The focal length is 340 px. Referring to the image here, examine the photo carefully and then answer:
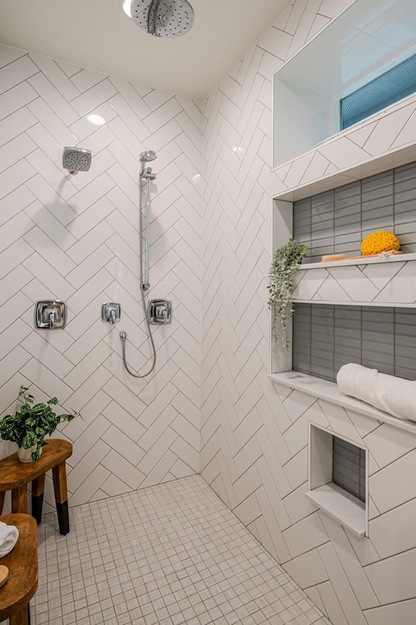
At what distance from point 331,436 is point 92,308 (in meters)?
1.56

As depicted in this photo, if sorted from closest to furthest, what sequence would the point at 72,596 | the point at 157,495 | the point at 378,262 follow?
1. the point at 378,262
2. the point at 72,596
3. the point at 157,495

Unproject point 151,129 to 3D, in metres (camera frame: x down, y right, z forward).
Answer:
(-1.26, -0.39, 2.36)

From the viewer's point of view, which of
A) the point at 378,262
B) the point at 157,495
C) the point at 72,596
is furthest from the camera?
the point at 157,495

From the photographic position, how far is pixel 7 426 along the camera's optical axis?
1684 mm

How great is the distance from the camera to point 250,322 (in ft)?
6.51

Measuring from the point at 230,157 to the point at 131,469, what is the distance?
7.08 feet

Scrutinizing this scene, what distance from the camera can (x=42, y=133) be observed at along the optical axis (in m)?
2.05

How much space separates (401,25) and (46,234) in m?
1.98

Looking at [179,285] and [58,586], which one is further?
[179,285]

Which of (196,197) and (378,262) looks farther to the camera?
(196,197)

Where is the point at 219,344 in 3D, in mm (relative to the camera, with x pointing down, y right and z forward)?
(214, 76, 2319)

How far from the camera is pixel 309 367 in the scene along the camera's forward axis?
174 cm

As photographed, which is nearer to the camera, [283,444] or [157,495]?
[283,444]

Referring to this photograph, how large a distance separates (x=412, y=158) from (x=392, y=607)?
1535mm

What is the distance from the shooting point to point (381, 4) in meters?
1.28

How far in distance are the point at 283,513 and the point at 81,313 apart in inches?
62.7

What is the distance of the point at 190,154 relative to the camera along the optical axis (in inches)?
98.8

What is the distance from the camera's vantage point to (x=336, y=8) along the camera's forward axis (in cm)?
140

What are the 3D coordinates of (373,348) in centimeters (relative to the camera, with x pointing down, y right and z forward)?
(15, 68, 142)

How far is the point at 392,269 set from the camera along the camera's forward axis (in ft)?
3.82

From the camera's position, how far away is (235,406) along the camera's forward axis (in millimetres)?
2115

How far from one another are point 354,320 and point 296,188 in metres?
0.66
